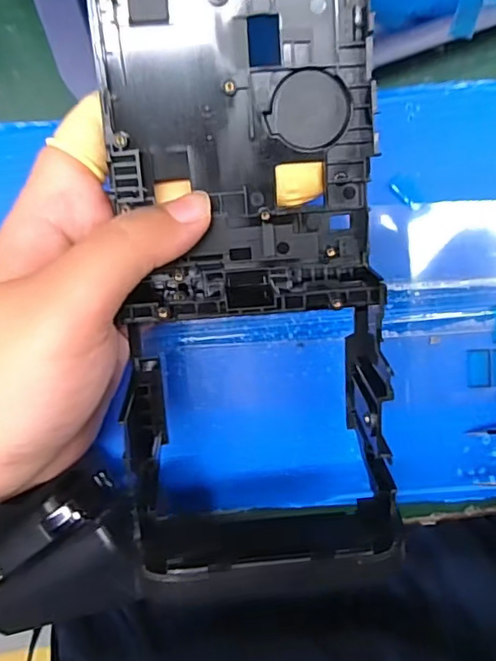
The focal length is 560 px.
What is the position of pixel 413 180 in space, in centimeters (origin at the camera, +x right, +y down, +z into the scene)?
(6.1, -5.6, 19.9)

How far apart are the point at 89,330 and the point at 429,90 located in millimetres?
149

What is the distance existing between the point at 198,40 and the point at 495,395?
0.521ft

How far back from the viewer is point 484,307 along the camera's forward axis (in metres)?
0.202

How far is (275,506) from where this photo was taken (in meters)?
0.218

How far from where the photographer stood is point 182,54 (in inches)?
5.71

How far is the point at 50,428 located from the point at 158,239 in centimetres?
5.5

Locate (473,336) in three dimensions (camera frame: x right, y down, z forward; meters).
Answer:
(0.082, 0.000, 0.203)

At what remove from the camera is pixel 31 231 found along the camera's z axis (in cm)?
14.7

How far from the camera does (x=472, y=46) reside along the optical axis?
197 mm

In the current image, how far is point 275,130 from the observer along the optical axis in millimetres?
154

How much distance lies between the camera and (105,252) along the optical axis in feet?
0.456

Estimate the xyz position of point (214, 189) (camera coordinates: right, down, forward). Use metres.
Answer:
(-0.010, -0.042, 0.157)

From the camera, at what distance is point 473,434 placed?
0.209 meters

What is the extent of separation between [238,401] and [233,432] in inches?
0.49

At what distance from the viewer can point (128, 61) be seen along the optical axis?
14.5 cm
